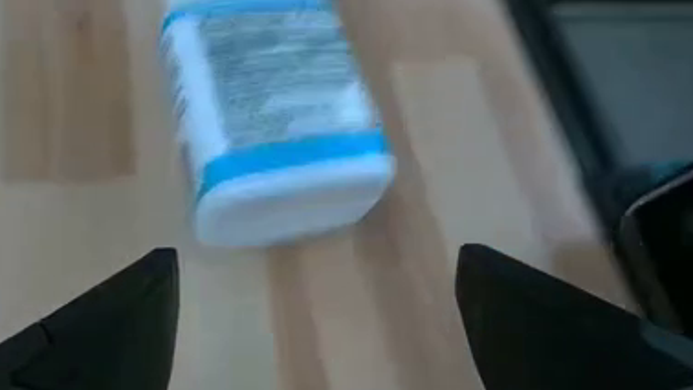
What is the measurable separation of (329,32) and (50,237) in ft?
0.302

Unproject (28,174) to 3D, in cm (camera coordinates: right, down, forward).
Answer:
(-8.9, -0.5, 15.5)

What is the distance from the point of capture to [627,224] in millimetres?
187

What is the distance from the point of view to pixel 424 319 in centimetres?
16.8

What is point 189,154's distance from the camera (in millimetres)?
136

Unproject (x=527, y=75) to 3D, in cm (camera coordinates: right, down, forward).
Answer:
(6.3, -4.3, 22.0)

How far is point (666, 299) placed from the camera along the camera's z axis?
0.582 ft

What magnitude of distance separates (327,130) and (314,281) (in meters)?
0.045

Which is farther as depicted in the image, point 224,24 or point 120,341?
point 224,24

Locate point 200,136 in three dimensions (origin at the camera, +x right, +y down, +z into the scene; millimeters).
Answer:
(-34, -14, 134)

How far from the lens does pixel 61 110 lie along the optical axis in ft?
0.546

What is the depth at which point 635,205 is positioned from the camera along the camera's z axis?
18.4 centimetres

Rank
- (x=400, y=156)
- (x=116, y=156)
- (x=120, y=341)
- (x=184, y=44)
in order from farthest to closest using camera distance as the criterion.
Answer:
(x=400, y=156)
(x=116, y=156)
(x=184, y=44)
(x=120, y=341)

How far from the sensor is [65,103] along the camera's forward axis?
6.60 inches

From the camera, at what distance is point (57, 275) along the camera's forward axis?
0.146m

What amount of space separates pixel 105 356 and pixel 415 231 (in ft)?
0.401

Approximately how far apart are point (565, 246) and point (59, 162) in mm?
152

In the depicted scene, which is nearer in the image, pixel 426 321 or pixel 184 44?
pixel 184 44

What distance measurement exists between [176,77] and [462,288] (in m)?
0.082

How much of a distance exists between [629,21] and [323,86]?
1495 mm

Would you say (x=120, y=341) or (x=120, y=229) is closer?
(x=120, y=341)

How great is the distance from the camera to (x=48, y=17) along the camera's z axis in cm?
18.0

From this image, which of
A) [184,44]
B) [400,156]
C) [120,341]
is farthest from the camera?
[400,156]
